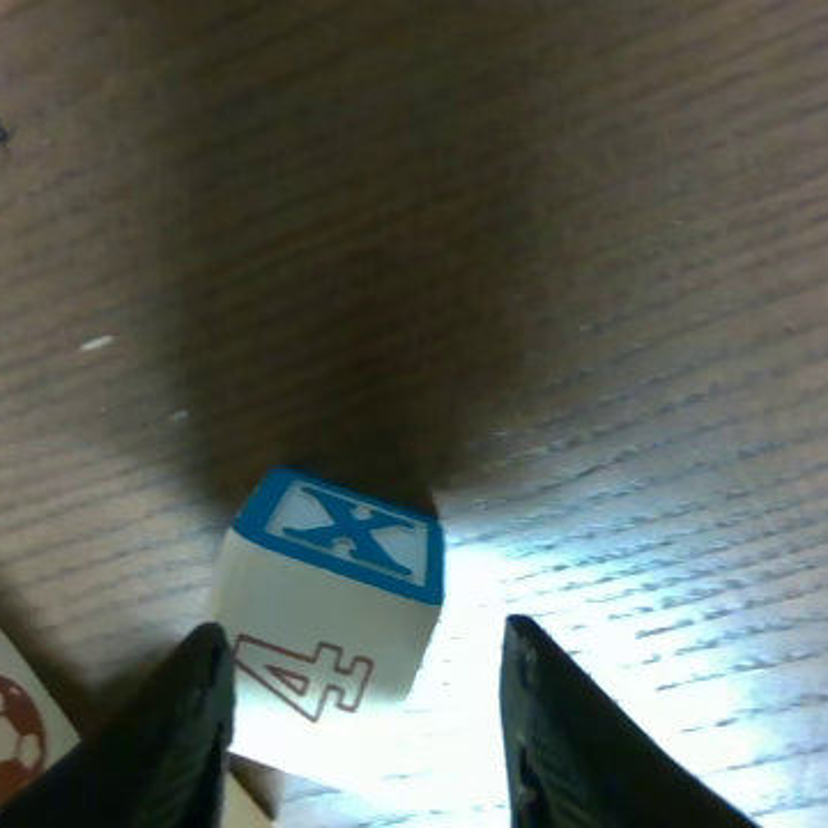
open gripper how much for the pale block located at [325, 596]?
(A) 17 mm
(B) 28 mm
(B) 28 mm
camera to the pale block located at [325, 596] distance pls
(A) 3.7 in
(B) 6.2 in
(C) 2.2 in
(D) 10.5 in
(A) 3.7 in
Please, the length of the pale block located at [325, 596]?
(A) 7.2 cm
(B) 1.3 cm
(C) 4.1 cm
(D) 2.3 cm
(C) 4.1 cm
